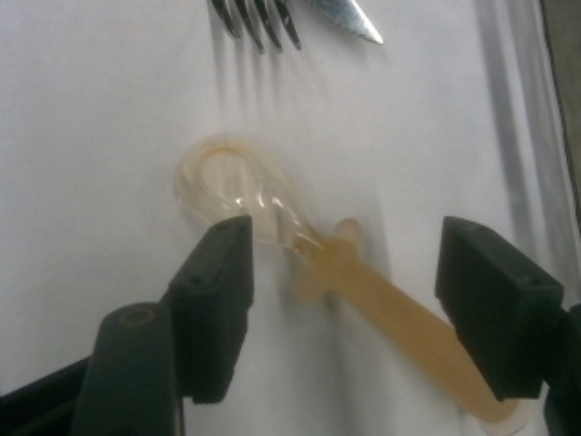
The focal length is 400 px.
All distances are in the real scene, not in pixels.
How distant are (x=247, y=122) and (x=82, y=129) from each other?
1.94 inches

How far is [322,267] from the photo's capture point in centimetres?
11.0

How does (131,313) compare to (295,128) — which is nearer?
(131,313)

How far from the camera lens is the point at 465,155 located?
0.134 metres

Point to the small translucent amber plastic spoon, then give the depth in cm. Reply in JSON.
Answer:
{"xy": [325, 264], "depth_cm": 11.0}

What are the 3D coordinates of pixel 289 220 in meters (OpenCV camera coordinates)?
(0.000, 0.001, 0.126)

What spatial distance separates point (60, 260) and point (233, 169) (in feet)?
0.186

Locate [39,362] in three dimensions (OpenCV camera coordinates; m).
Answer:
(-0.072, 0.041, 0.116)

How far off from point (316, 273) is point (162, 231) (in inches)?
1.92

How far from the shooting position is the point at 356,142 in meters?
0.130

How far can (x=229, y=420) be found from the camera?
0.121 metres

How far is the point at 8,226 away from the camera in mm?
117

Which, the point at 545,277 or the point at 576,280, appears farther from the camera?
the point at 576,280

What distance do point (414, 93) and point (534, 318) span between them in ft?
0.299

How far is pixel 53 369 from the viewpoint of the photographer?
0.382 ft

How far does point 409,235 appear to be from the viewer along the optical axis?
0.130 meters

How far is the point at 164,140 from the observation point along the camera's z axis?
12.4cm
